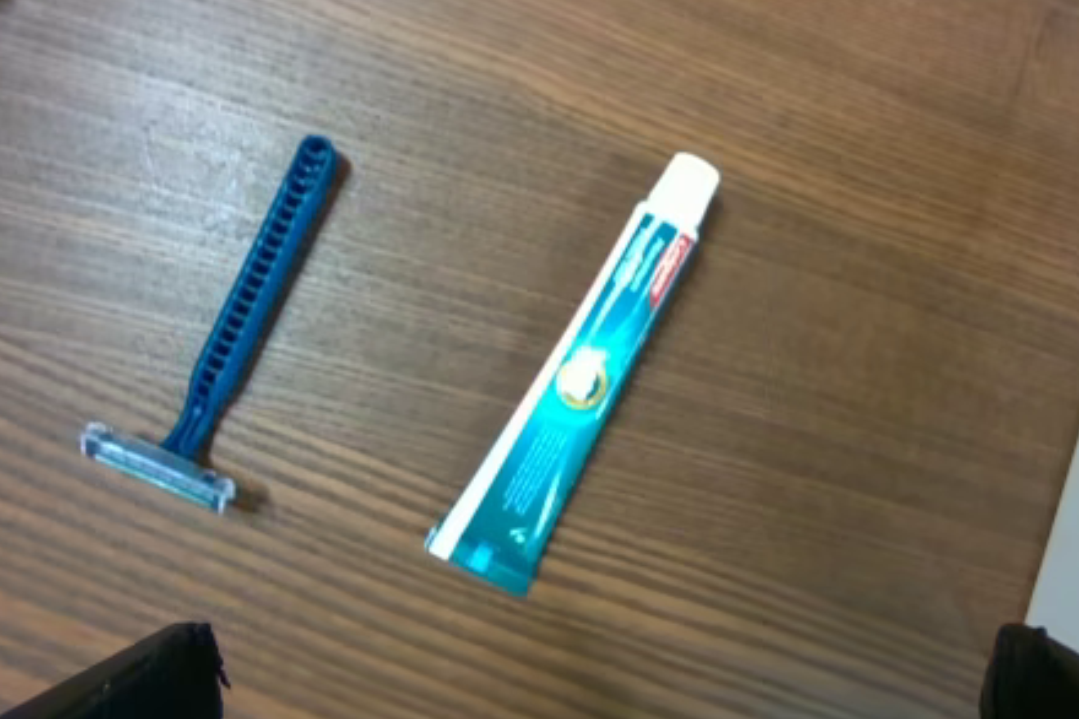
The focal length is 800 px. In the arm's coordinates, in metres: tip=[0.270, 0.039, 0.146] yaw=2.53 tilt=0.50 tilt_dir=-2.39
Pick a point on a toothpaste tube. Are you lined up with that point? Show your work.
Toothpaste tube: pixel (489, 538)
Where the gripper would land: (549, 506)
Offset right in the image ≈ -0.019 m
Offset up in the image ≈ -0.010 m
Image right, in the arm's axes = (cos(yaw), sin(yaw)) = (cos(2.53), sin(2.53)) = (-0.819, 0.574)
Image up, in the arm's axes = (-sin(yaw), cos(yaw)) = (-0.574, -0.819)
Move = offset right · image right + offset up · image up = -0.019 · (-0.819, 0.574) + (-0.010) · (-0.574, -0.819) = (0.021, -0.003) m
New position = tip + move = (0.270, 0.039) + (0.021, -0.003) = (0.291, 0.036) m
Distance to move = √(0.021² + (-0.003)²) = 0.021 m
Lined up (within 0.02 m)? 0.021 ≥ 0.02, so no
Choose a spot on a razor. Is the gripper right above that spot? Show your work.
Razor: pixel (160, 465)
Where the gripper would land: (549, 506)
Offset right in the image ≈ -0.111 m
Offset up in the image ≈ 0.014 m
Image right, in the arm's axes = (cos(yaw), sin(yaw)) = (cos(2.53), sin(2.53)) = (-0.819, 0.574)
Image up, in the arm's axes = (-sin(yaw), cos(yaw)) = (-0.574, -0.819)
Move = offset right · image right + offset up · image up = -0.111 · (-0.819, 0.574) + 0.014 · (-0.574, -0.819) = (0.083, -0.075) m
New position = tip + move = (0.270, 0.039) + (0.083, -0.075) = (0.353, -0.036) m
Distance to move = √(0.083² + (-0.075)²) = 0.112 m
Lined up (within 0.02 m)? 0.112 ≥ 0.02, so no
